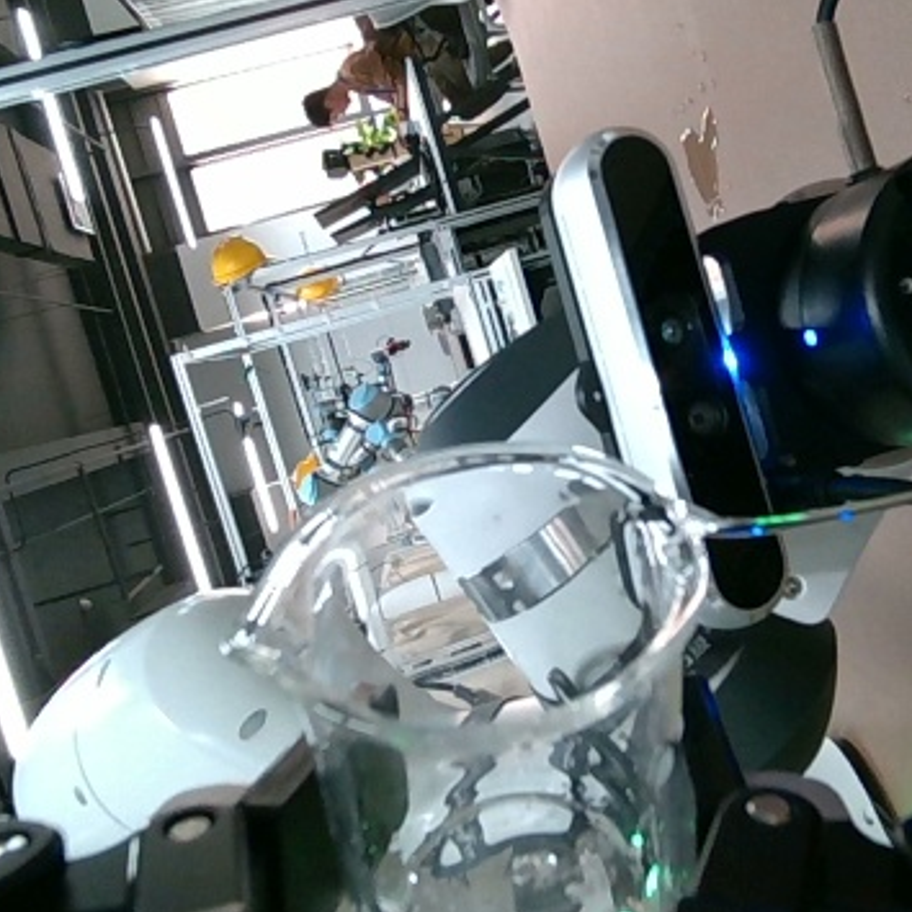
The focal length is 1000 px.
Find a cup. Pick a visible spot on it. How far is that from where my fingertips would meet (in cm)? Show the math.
Where the fingertips would meet: pixel (524, 717), depth: about 16.4 cm
Cup: pixel (472, 622), depth: about 14.8 cm
Forward = object depth - fingertip depth = 14.8 - 16.4 = -1.6 cm
Right of the fingertips: about -0.7 cm
Down from the fingertips: about -2.0 cm
Distance = sqrt(forward^2 + right^2 + down^2) = sqrt((-1.6)^2 + (-0.7)^2 + (-2.0)^2) = 2.7 cm
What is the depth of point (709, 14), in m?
0.685
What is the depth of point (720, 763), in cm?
13.0
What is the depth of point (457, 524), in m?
0.147
